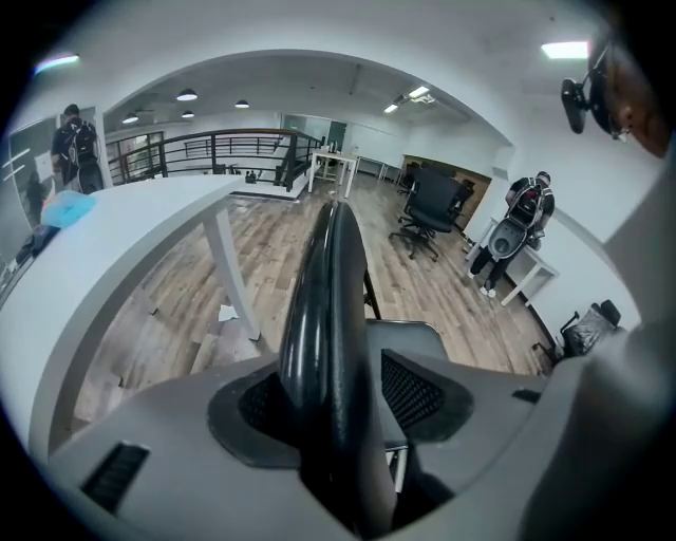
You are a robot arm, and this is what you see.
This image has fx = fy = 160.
Say the depth of the office chair at (428, 206). Tell me briefly.
Answer:
The office chair at (428, 206) sits 181.2 cm from the camera.
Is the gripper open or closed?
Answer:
It looks closed.
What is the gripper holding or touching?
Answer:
Nothing that can be seen.
How far is the spot at (250, 354) from where the picture was taken? Answer in a sentence.
Answer:
From the viewpoint of this photo, the spot at (250, 354) is 71.7 cm away.
Tell me the distance from the viewpoint to the spot at (262, 325). Answer in a sentence.
Answer:
By my estimate, the spot at (262, 325) is 85.1 cm from the camera.
Let me check the distance from the spot at (262, 325) to the office chair at (428, 206). Answer in a sentence.
Answer:
The 3D distance between the spot at (262, 325) and the office chair at (428, 206) comes to 218.4 cm.
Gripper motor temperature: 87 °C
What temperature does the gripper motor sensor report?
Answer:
The gripper motor temperature is 87 °C.
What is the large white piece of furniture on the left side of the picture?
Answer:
It is a white table.
